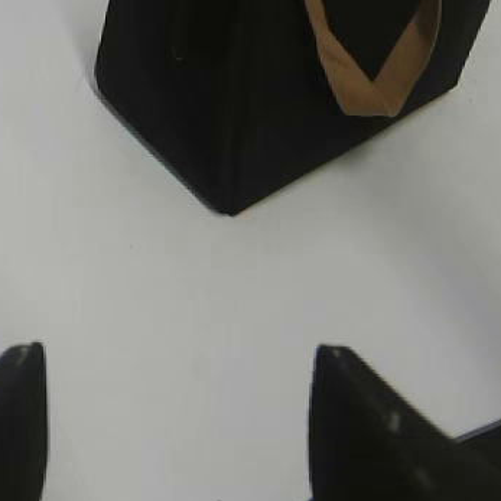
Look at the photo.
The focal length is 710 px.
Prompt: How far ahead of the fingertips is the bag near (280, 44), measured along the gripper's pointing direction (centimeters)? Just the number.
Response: 30.1

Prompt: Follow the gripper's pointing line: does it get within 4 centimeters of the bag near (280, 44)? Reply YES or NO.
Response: NO

